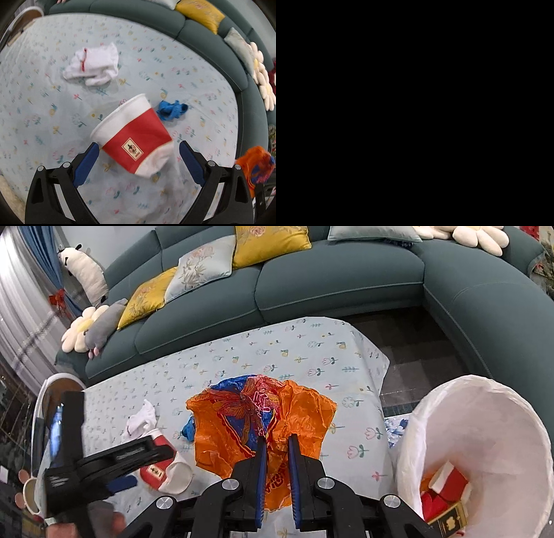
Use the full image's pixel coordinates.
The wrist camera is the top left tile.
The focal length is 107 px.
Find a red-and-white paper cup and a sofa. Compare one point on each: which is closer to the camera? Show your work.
Red-and-white paper cup: at (133, 135), depth ≈ 11.0 cm
Sofa: at (198, 30), depth ≈ 46.7 cm
Depths: 11.0 < 46.7
Closer: red-and-white paper cup
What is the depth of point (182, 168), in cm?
14.8
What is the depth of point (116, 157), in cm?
10.8
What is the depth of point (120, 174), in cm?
12.9
